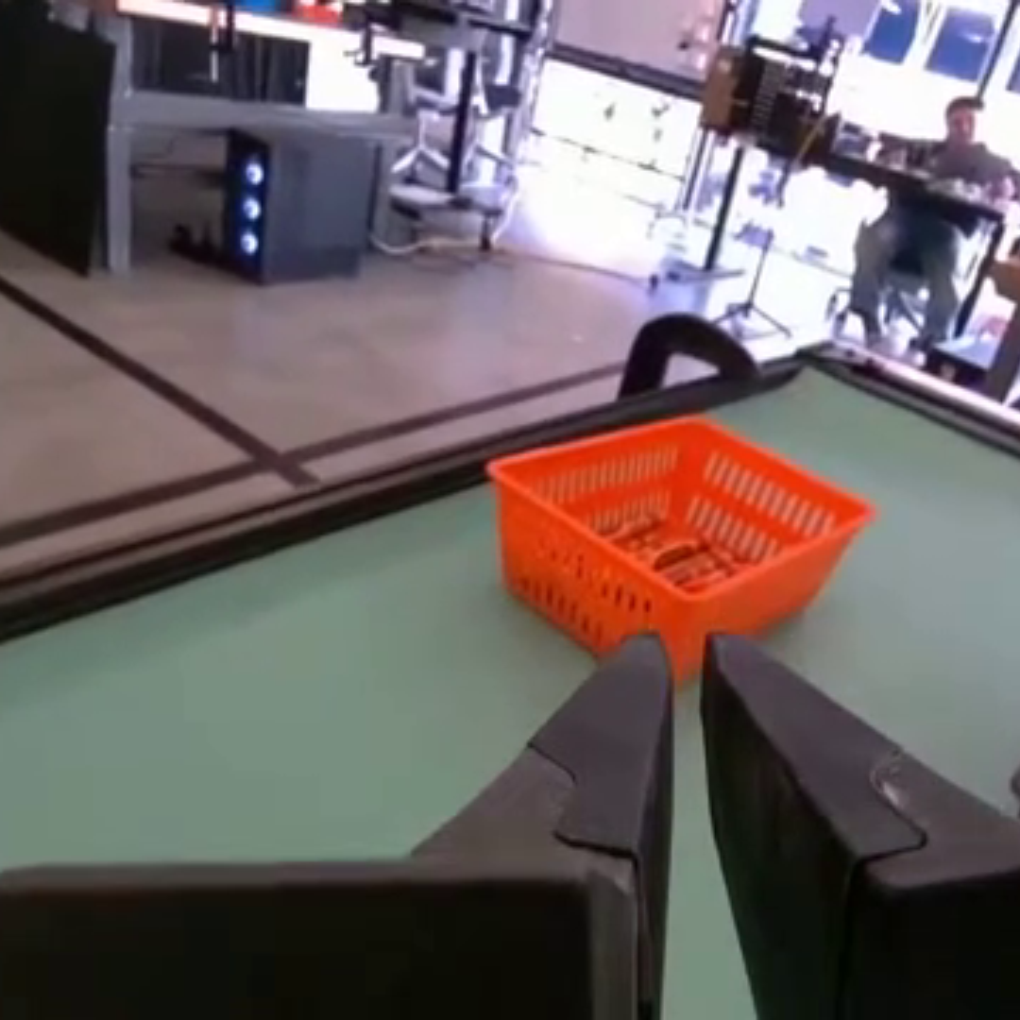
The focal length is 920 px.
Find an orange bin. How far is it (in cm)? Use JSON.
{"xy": [678, 477], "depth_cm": 48.8}
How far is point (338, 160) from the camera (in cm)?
294.7
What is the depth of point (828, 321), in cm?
356.3
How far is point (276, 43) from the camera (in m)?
2.925
